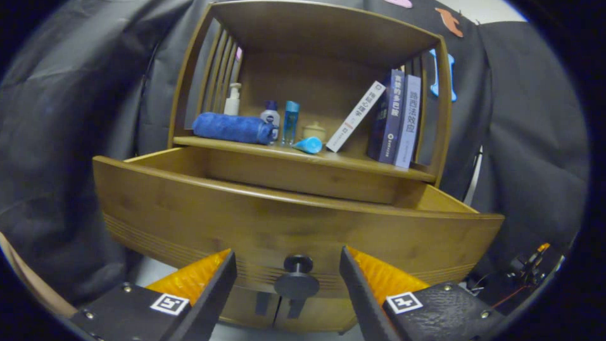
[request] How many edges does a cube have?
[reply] Twelve edges.
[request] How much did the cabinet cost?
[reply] Can't tell from the photo.
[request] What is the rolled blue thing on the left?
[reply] It looks like a rolled-up blue cloth or towel.
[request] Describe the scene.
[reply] A wooden cabinet with an open shelf stands against dark, draped fabric, and a drawer below the shelf is pulled out. The shelf holds several books, small bottles and a rolled blue item. Two gripper fingers with orange parts and square black-and-white markers reach in from the bottom of the view.
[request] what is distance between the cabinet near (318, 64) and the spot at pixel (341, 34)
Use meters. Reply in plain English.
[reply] Straight line: 0.197 meters.
